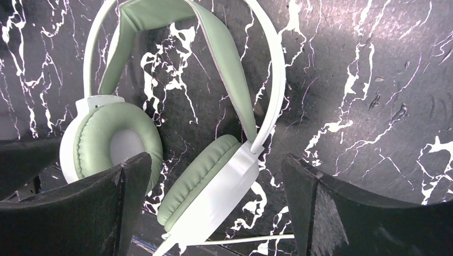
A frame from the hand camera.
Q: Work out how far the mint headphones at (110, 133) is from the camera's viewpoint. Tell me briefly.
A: Estimated at 209 millimetres.
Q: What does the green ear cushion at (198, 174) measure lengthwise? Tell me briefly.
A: Looks like 91 millimetres.
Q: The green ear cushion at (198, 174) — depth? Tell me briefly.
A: Roughly 174 millimetres from the viewpoint.
